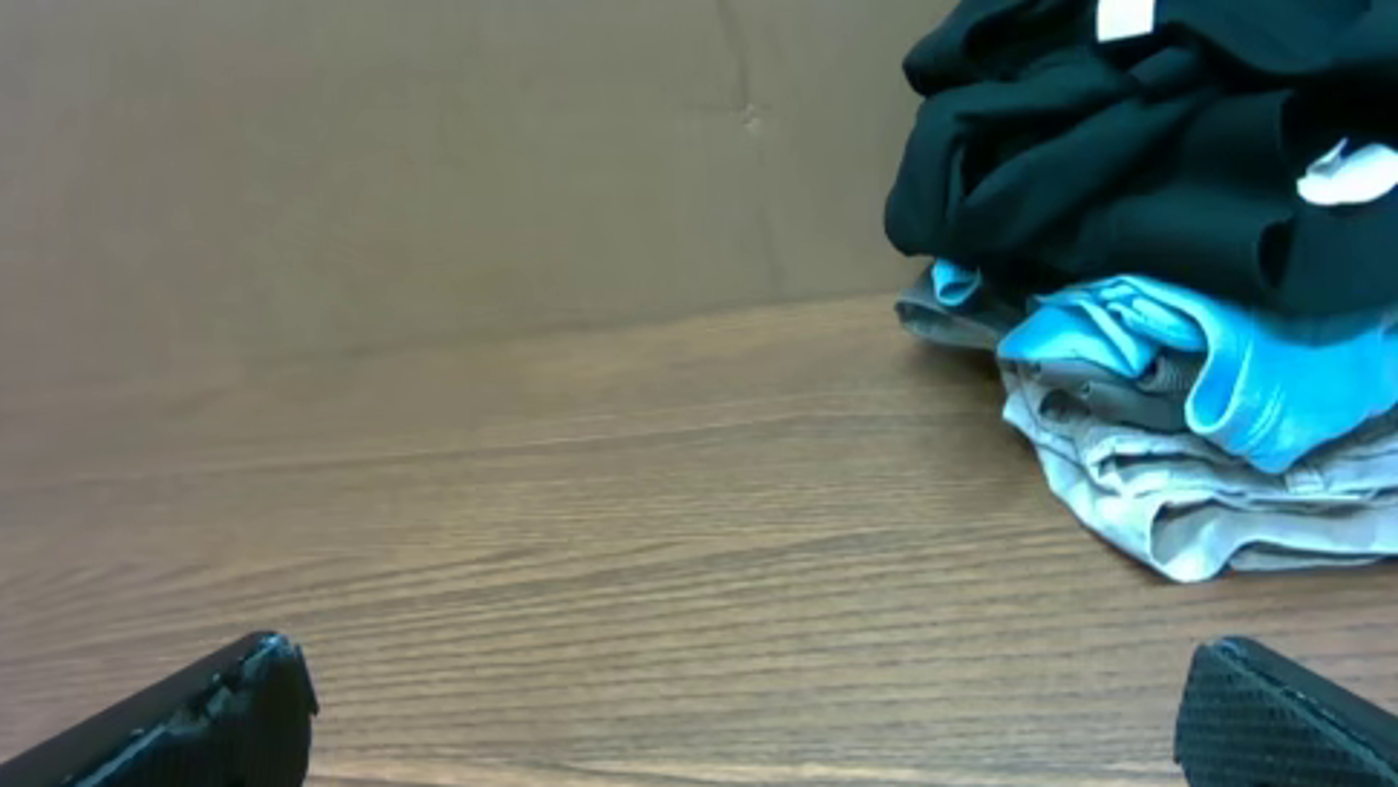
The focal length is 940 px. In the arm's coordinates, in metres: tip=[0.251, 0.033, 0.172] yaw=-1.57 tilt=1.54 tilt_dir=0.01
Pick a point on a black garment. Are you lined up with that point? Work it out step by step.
Black garment: at (1364, 24)
Spot straight below the gripper: below the picture
Gap right in the picture: about 0.212 m
Gap up in the picture: about 0.263 m
Picture right, in the arm's axes = (cos(yaw), sin(yaw)) = (cos(-1.57), sin(-1.57)) = (0.001, -1.000)
Picture up, in the arm's axes = (-sin(yaw), cos(yaw)) = (1.000, 0.001)
Move = gap right * picture right + gap up * picture up = 0.212 * (0.001, -1.000) + 0.263 * (1.000, 0.001) = (0.263, -0.212) m
Goal = tip + move = (0.251, 0.033) + (0.263, -0.212) = (0.514, -0.179) m
Length of the move = sqrt(0.263^2 + (-0.212)^2) = 0.338 m
Lined up (within 0.02 m)? 0.338 >= 0.02, so no
